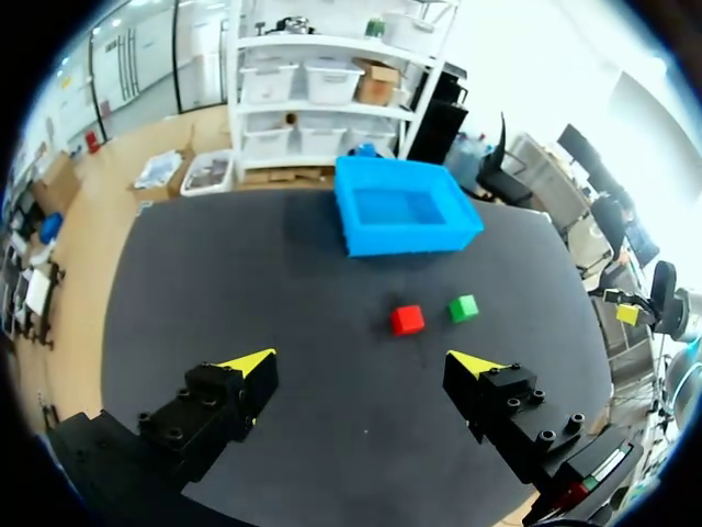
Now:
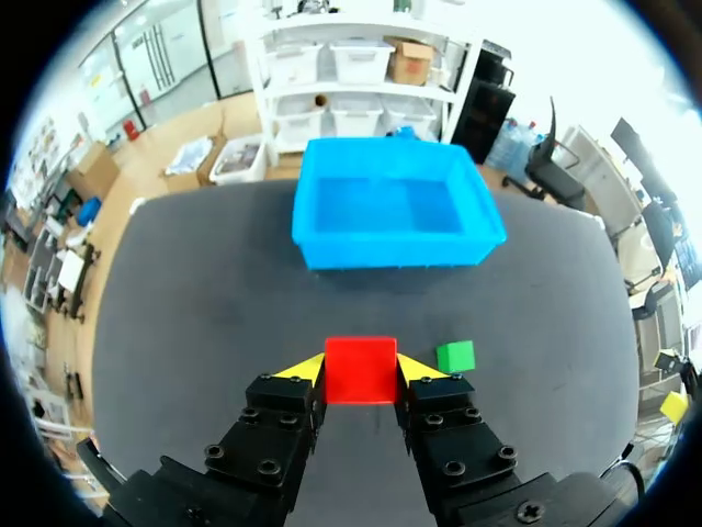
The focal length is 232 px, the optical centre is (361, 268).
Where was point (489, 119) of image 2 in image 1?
[441, 133]
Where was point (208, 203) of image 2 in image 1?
[234, 205]
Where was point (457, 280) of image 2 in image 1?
[450, 260]
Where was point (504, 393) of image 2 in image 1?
[497, 335]
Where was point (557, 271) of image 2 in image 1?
[516, 253]
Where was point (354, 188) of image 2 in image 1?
[365, 196]
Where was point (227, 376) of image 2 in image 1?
[292, 352]
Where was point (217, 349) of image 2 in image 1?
[277, 330]
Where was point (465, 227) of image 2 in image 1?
[449, 222]
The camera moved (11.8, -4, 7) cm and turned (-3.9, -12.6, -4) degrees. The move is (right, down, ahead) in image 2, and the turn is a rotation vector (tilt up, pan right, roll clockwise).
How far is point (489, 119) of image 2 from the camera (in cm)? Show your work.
Same point in image 1: (441, 133)
Lens distortion: too large to triangulate
Estimated depth ~ 113.1 cm
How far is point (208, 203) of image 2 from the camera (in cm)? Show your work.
Same point in image 1: (234, 205)
Lens distortion: too large to triangulate
Estimated depth ~ 30.9 cm
